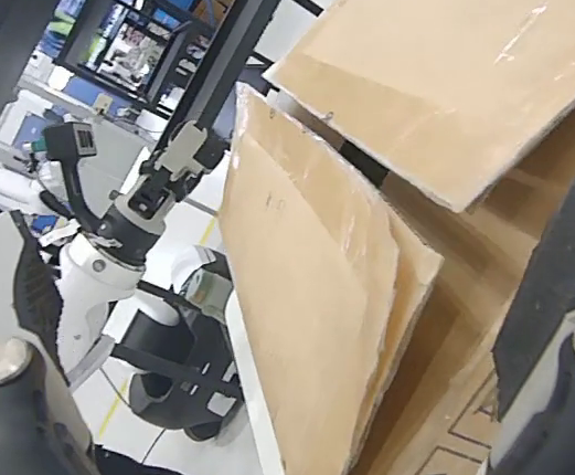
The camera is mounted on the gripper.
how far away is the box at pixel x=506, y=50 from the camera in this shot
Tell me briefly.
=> 18.9cm.
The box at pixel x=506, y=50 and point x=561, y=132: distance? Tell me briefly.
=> About 4.2cm apart.
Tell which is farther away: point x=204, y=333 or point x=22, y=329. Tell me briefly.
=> Point x=204, y=333.
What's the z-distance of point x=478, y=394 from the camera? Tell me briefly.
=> Its depth is about 17.1cm.
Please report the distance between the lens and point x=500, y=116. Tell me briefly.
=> Depth: 17.3cm.
